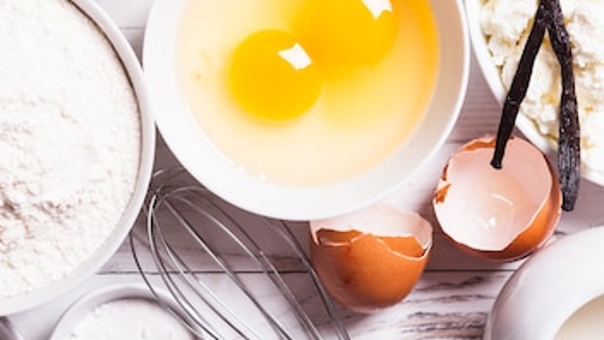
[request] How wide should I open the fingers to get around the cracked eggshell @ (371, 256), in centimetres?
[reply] ~4.2 centimetres.
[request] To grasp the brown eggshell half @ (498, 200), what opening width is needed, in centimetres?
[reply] ~4.5 centimetres.
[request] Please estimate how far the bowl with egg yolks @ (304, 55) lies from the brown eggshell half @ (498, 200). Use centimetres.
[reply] ~9.0 centimetres.
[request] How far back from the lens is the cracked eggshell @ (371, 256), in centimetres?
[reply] ~50.9 centimetres.
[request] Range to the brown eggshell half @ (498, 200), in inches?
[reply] ~21.0 inches.
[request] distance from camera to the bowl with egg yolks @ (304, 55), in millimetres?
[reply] ~538 millimetres.
